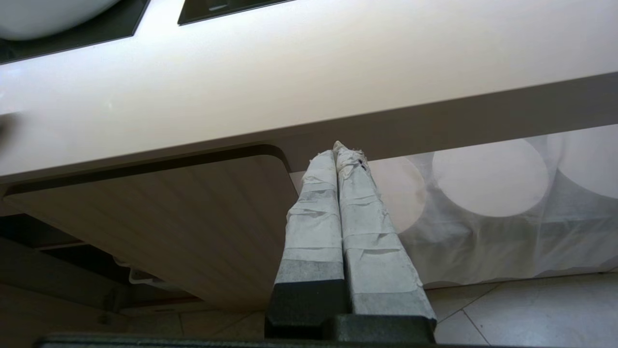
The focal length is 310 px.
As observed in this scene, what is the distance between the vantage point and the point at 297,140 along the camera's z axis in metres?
0.355

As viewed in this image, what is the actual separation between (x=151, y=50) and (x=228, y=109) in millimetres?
225

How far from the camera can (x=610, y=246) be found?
2.585 feet

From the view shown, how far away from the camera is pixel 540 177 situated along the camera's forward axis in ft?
2.214

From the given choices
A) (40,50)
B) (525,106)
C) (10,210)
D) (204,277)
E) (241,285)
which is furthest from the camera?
(241,285)

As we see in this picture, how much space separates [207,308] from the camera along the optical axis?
109.8 centimetres

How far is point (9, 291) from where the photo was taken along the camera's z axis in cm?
75.7

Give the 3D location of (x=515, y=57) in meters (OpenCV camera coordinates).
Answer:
(0.217, -0.125, 0.322)

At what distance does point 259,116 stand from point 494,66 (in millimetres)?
256

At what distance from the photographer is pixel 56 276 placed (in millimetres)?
876

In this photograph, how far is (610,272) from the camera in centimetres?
94.8

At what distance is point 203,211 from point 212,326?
0.825 metres

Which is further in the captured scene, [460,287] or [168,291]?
[168,291]

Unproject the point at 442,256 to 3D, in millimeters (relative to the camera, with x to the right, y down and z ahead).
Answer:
(308, 189, 719)

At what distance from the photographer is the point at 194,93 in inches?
15.28

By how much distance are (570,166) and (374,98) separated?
640 mm

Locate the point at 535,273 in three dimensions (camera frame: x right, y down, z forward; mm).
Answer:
(631, 274, 852)

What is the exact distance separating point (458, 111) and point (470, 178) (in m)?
0.439

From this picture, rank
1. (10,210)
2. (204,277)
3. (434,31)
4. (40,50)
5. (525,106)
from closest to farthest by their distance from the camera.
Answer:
(525,106) → (434,31) → (10,210) → (40,50) → (204,277)

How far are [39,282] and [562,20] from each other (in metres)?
1.225

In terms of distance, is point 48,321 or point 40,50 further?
point 48,321

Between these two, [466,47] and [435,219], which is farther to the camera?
[435,219]

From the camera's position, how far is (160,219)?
1.549ft
